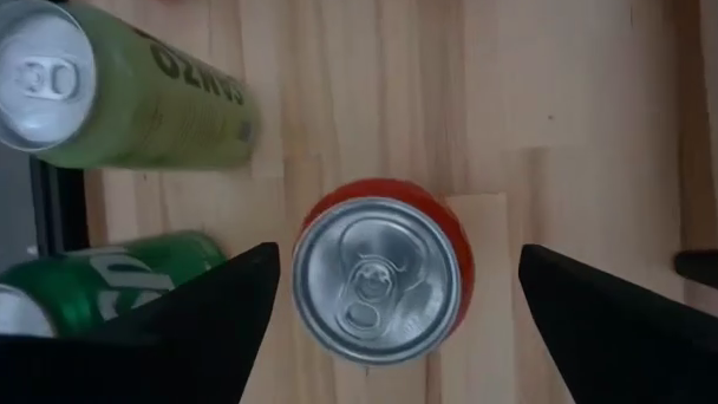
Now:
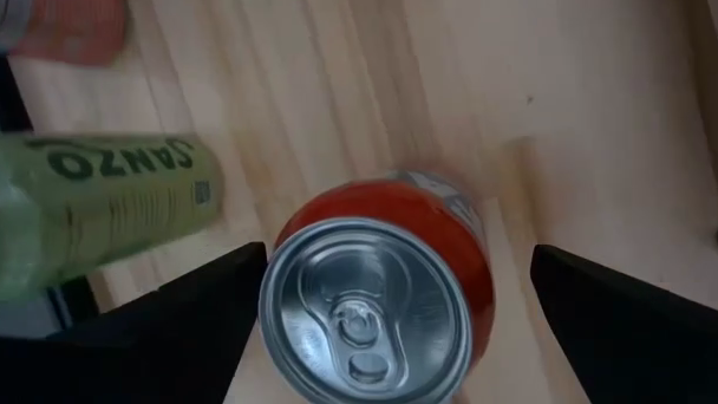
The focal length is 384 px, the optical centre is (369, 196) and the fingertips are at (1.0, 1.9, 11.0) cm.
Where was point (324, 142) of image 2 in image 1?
[365, 117]
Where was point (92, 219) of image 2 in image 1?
[170, 116]
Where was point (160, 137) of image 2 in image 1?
[219, 71]
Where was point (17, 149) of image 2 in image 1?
[129, 30]
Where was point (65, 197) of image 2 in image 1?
[158, 86]
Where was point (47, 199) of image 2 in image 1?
[146, 81]
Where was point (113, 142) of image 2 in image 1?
[190, 58]
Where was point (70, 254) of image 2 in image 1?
[144, 141]
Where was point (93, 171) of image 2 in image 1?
[179, 74]
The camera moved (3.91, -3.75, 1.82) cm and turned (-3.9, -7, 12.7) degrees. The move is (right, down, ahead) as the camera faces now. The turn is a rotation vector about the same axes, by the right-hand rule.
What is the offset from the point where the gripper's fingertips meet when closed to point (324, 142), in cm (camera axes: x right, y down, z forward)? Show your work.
Match in image 1: (365, 117)
Lens distortion: small
Corrected for the turn = (365, 117) rotated by (3.9, 7, -12.7) degrees = (391, 87)
Parallax in x = 391 - 324 = 67 px
Pixels from centre = 391 - 369 = 22 px
Depth = (focal length · move right - pixels from centre · move ahead) / parallax = (384 · 3.91 - 22 · 1.82) / 67 = (1501.44 - 40.04) / 67 = 1461.4 / 67 = 21.8 cm
Right of the camera = (x - centre x) · depth / focal length = (324 - 369) · 21.8 / 384 = -2.6 cm
Down from the camera = (y - centre y) · depth / focal length = (142 - 196) · 21.8 / 384 = -3.1 cm
From the fingertips = (right, down, depth) - fingertips = (-2.6, -3.1, 21.8) - (1.0, 1.9, 11.0) = (-3.6, -5.0, 10.8) cm
Between the fingers? no
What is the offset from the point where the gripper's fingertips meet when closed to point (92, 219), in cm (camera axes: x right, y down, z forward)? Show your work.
Match in image 1: (170, 116)
Lens distortion: small
Corrected for the turn = (170, 116) rotated by (3.9, 7, -12.7) degrees = (209, 133)
Parallax in x = 209 - 92 = 117 px
Pixels from centre = 209 - 369 = -160 px
Depth = (focal length · move right - pixels from centre · move ahead) / parallax = (384 · 3.91 - (-160) · 1.82) / 117 = (1501.44 - (-291.2)) / 117 = 1792.64 / 117 = 15.3 cm
Right of the camera ≈ -11.2 cm
Down from the camera ≈ 0.9 cm
From the fingertips = (right, down, depth) - fingertips = (-11.2, 0.9, 15.3) - (1.0, 1.9, 11.0) = (-12.2, -1.0, 4.3) cm
Between the fingers? no
